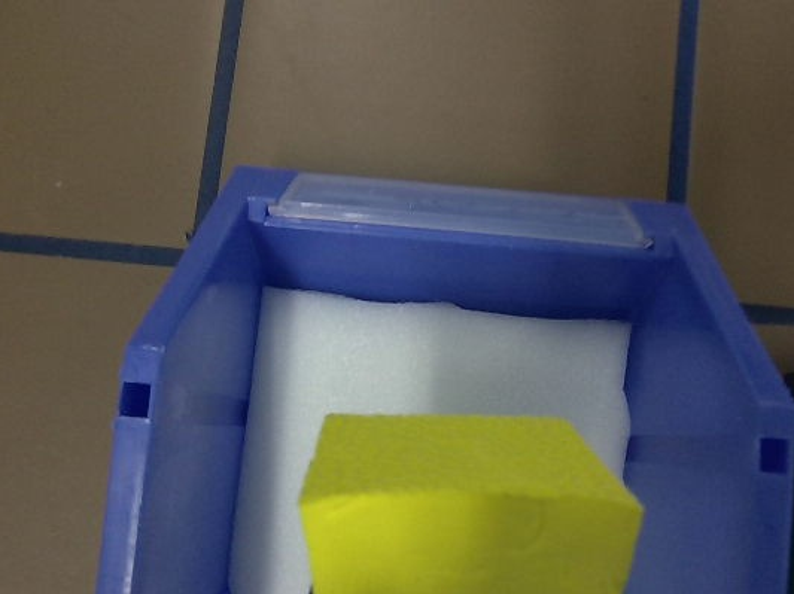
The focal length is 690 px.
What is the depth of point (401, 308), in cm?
31.7
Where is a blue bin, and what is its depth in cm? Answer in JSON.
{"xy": [709, 465], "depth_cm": 23.4}
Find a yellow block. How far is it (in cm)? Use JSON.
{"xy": [471, 539], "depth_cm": 12.1}
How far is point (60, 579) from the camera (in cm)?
33.6
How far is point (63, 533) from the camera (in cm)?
33.8
